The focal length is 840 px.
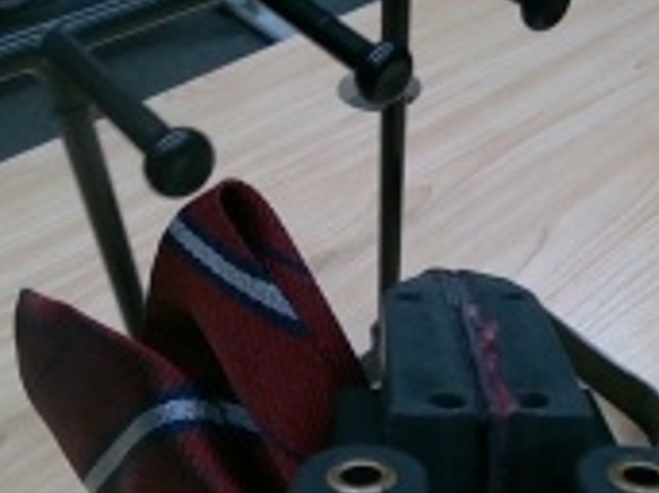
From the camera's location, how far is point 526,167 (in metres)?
0.432

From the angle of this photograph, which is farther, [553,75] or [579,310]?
[553,75]

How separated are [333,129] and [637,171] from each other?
16.4 cm

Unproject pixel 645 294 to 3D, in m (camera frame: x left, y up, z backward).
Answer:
(-0.139, -0.021, -0.360)

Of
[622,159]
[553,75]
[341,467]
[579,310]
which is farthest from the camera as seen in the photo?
[553,75]

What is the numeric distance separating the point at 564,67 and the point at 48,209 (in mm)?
304

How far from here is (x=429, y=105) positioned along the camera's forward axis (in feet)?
1.570

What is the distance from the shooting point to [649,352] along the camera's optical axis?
33.7 centimetres

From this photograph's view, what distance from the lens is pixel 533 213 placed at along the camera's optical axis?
405mm

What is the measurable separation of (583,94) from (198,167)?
397 millimetres

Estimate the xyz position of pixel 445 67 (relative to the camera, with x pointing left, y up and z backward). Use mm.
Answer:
(-70, 107, -507)

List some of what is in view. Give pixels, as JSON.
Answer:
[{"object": "black hanger rack", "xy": [287, 9]}]

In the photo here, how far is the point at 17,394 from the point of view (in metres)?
0.344

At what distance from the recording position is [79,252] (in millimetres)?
406

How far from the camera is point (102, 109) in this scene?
0.494 ft

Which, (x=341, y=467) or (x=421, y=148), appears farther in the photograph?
(x=421, y=148)

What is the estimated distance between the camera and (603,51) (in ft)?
1.672

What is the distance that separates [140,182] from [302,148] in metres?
0.087
